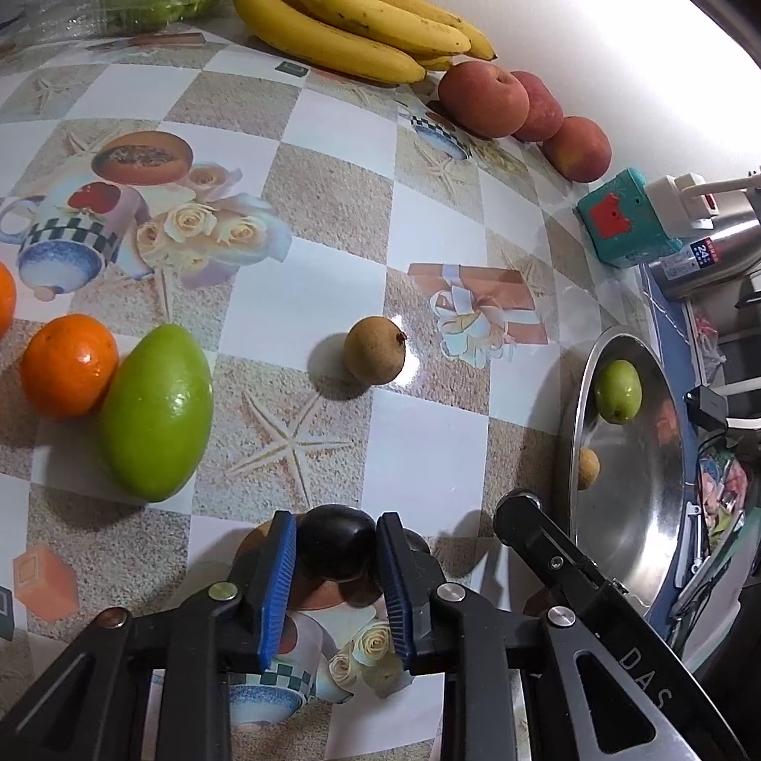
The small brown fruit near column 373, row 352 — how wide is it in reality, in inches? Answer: About 0.9 in
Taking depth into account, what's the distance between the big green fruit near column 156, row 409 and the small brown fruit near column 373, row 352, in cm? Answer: About 7.7 cm
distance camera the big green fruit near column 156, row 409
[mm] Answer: About 94 mm
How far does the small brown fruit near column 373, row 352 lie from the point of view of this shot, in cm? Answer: About 13.2 cm
